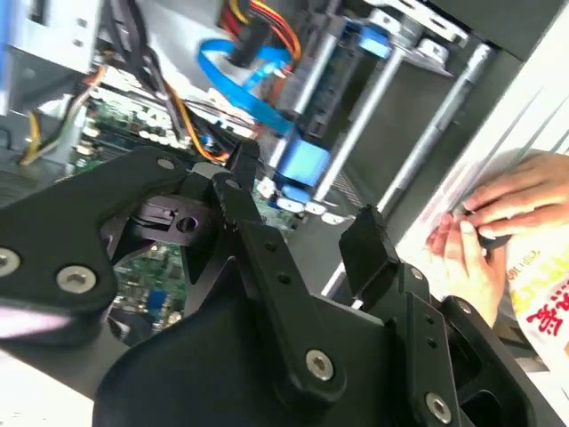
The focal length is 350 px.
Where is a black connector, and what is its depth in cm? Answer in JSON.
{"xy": [255, 33], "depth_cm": 16.4}
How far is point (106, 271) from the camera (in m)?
0.06
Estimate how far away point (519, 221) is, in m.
0.41
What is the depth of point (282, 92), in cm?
27.2
